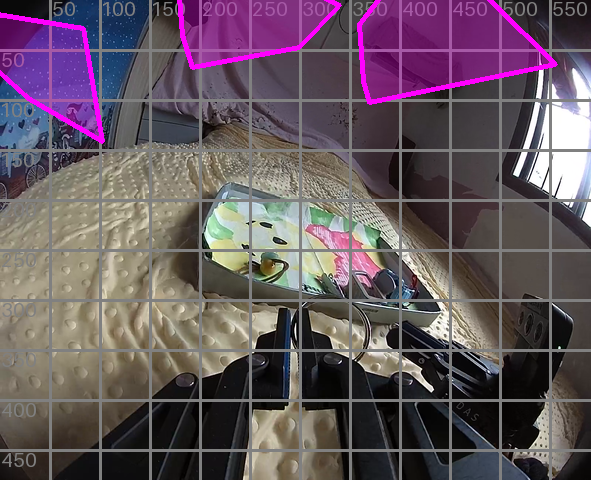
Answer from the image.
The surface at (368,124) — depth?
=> 1403 mm
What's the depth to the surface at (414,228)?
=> 1127 mm
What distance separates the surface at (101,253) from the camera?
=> 167 mm
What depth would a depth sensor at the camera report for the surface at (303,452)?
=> 109 mm
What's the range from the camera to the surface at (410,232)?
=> 1018 mm
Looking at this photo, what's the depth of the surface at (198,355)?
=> 135 mm
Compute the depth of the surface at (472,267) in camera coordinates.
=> 833 mm
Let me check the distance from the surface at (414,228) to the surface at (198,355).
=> 1262 mm
